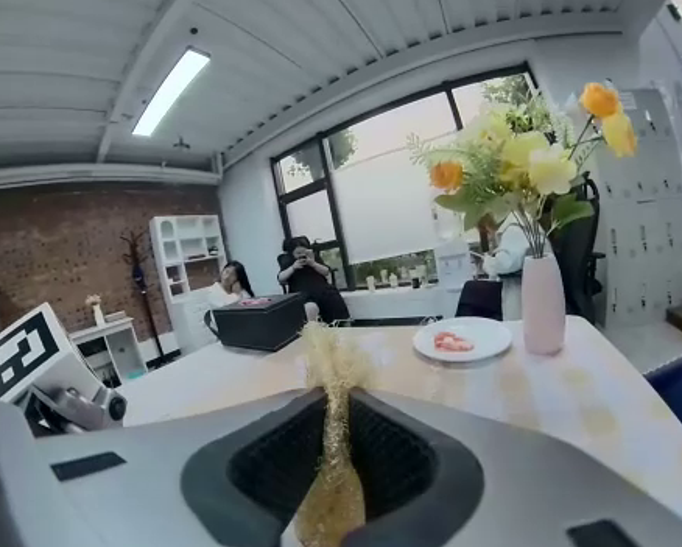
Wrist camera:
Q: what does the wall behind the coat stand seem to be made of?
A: brick, by the look of it
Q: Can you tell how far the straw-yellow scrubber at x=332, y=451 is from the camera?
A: Roughly 0.1 m
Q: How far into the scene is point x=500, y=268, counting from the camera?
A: Roughly 1.0 m
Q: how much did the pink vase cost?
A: can't tell from a photo
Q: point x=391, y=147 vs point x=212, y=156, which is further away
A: Point x=212, y=156
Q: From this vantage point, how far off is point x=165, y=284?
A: Roughly 2.6 m
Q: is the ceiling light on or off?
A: the ceiling light is on.
